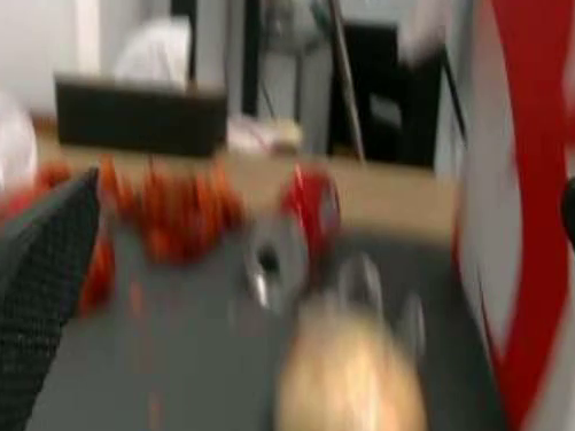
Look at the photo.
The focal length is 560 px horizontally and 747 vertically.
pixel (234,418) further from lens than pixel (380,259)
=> no
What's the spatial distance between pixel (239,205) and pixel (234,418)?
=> I get 26.0 cm.
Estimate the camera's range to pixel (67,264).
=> Estimated at 10.6 cm.
